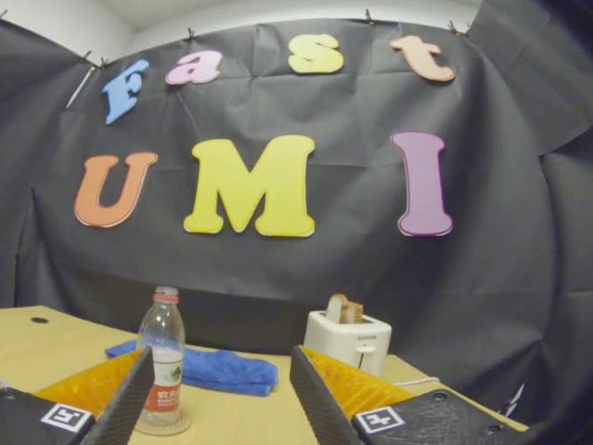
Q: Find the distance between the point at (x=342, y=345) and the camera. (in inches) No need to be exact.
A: About 17 in.
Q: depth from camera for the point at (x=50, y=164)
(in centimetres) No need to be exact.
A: About 93 cm.
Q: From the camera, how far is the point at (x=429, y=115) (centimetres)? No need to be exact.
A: About 71 cm.
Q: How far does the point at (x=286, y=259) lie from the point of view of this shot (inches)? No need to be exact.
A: About 27 in.
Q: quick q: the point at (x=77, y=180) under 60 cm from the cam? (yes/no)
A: No.
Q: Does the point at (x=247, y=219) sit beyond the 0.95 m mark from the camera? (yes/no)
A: No.
